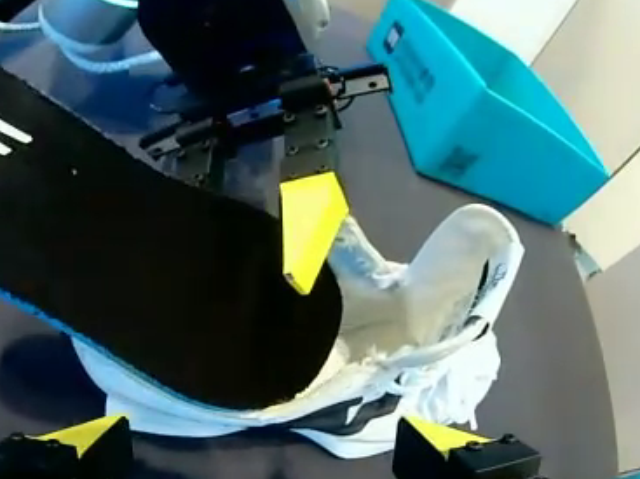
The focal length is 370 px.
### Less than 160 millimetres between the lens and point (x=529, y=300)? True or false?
False.

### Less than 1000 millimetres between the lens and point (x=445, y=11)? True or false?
True.

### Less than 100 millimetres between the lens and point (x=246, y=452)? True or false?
False.

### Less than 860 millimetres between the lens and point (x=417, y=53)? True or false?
True.

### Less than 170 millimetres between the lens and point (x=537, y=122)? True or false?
False.

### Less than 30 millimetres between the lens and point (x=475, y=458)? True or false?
False.

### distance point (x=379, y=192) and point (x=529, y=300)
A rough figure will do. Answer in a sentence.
The segment joining point (x=379, y=192) and point (x=529, y=300) has a length of 227 millimetres.

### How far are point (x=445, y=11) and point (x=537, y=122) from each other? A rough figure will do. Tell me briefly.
Straight-line distance, point (x=445, y=11) to point (x=537, y=122): 366 millimetres.

